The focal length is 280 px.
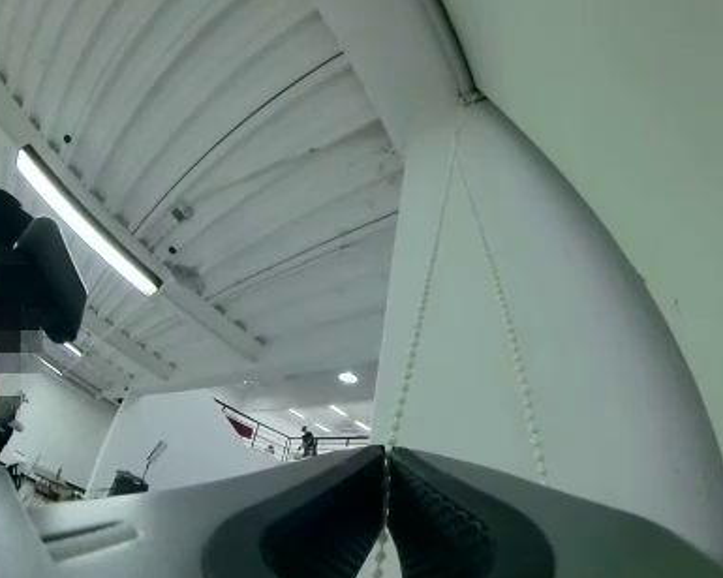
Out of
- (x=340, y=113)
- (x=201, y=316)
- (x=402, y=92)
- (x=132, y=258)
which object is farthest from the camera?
(x=201, y=316)

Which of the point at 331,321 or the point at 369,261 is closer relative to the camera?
the point at 369,261

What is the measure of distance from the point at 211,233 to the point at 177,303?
26.57 inches

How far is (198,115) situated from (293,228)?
28.74 inches

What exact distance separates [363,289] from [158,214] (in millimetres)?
1371

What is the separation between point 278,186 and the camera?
1.373 meters

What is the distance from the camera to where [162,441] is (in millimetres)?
3646

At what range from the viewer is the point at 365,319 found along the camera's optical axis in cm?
198.5

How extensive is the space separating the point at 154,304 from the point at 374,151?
90.90 inches

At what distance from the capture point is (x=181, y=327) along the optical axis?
98.70 inches

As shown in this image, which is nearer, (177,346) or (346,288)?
(346,288)

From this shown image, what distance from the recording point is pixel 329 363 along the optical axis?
204.2 centimetres

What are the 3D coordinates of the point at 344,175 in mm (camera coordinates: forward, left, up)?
(1287, 83, 526)

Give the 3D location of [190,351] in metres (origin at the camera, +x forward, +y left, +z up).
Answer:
(2.853, 1.878, -0.651)

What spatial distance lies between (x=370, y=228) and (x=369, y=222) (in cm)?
3.4

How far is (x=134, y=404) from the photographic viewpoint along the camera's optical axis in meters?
3.553

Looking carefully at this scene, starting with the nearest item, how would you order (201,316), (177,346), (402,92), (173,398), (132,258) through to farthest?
(402,92), (132,258), (201,316), (177,346), (173,398)

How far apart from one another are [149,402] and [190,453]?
107.3 cm

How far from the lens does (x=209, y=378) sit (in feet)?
8.833

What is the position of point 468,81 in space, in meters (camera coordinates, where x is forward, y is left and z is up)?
(0.676, -0.283, 0.590)

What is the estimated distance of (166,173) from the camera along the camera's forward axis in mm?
1373

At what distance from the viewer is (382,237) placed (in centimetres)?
149.5

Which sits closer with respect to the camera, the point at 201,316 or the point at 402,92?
the point at 402,92
